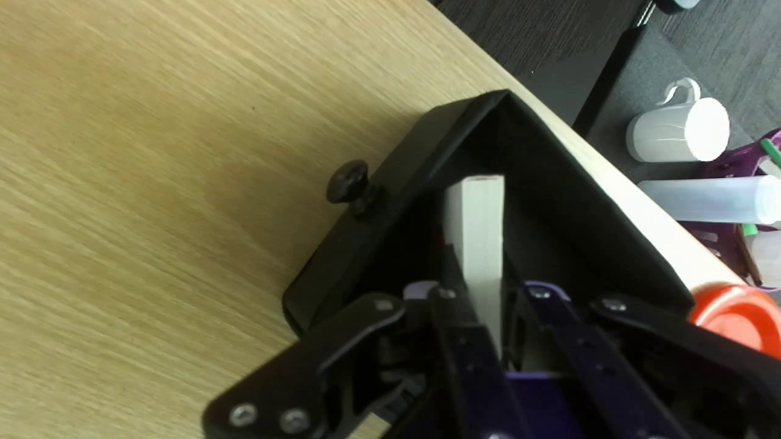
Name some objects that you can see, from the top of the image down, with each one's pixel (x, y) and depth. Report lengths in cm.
- white mug: [697, 128]; 52.9 cm
- purple plastic basket: [744, 161]; 56.4 cm
- orange plastic bowl: [745, 315]; 35.4 cm

